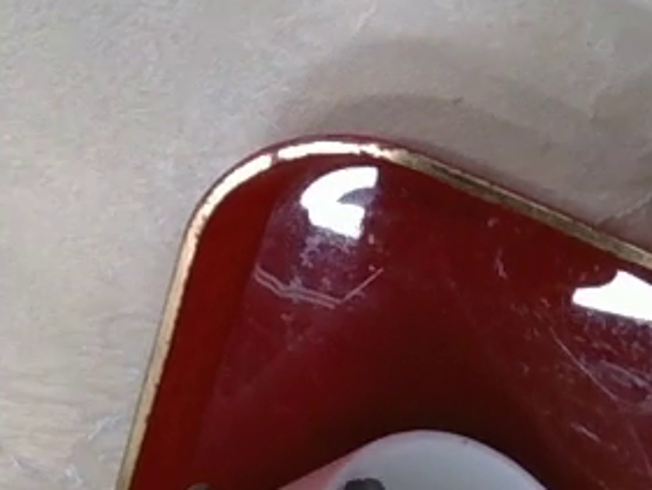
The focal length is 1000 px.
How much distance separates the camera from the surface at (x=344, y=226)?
17.4 cm from the camera.
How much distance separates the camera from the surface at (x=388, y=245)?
17.4 cm from the camera.
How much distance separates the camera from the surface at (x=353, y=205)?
17.3 cm from the camera.
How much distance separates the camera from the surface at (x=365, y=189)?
17.0 cm from the camera.
